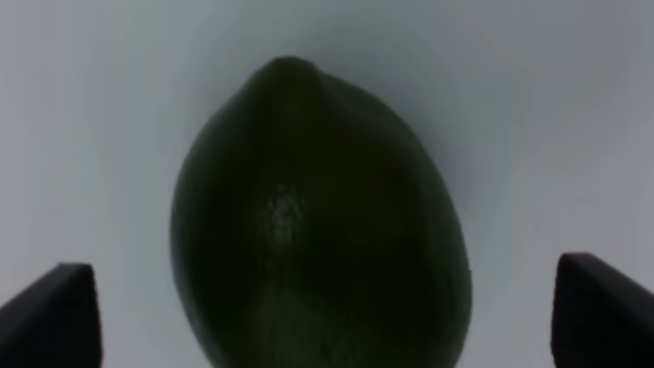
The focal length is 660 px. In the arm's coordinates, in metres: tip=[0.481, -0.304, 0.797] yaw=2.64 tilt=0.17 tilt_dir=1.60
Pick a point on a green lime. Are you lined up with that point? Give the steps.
Green lime: at (317, 231)
Where the gripper would land: (322, 289)
Offset right in the picture ≈ -0.001 m
Offset up in the picture ≈ 0.011 m
Picture right, in the arm's axes = (cos(yaw), sin(yaw)) = (cos(2.64), sin(2.64)) = (-0.877, 0.481)
Picture up, in the arm's axes = (-sin(yaw), cos(yaw)) = (-0.481, -0.877)
Move = offset right × picture right + offset up × picture up = -0.001 × (-0.877, 0.481) + 0.011 × (-0.481, -0.877) = (-0.004, -0.010) m
Target = tip + move = (0.481, -0.304) + (-0.004, -0.010) = (0.477, -0.314) m
Distance to move = √((-0.004)² + (-0.010)²) = 0.011 m
Lined up (within 0.02 m)? 0.011 < 0.02, so yes
